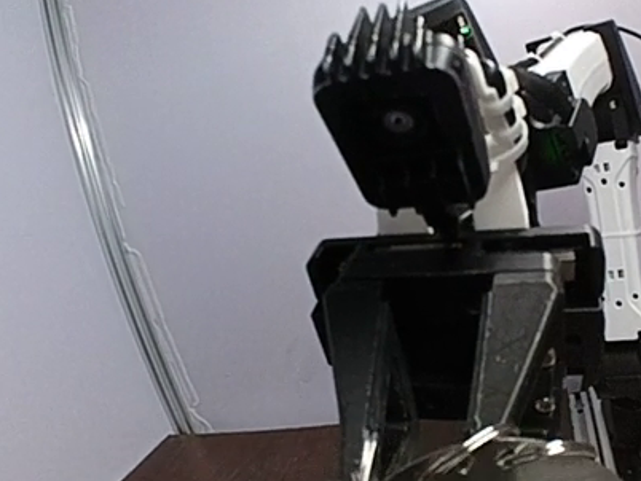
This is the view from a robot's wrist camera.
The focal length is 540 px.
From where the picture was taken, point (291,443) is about 79.0 cm away.
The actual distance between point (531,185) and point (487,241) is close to 9.9 cm.
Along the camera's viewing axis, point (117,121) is 89.0 cm out.
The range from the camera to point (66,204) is 86.6 cm.
